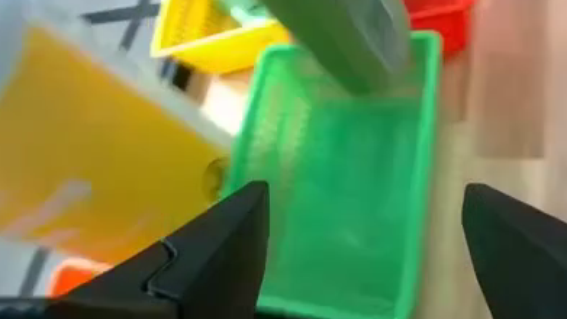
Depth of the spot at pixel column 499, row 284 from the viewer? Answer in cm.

Somewhere near 8.7 centimetres.

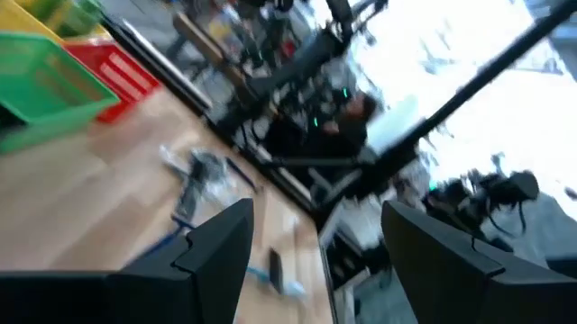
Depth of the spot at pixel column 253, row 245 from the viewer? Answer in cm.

Somewhere near 46.0 centimetres.

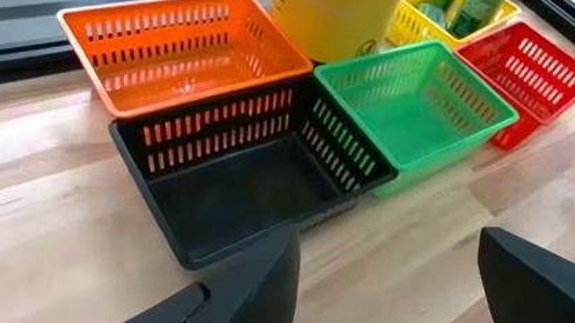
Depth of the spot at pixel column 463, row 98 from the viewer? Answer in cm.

Somewhere near 40.7 centimetres.

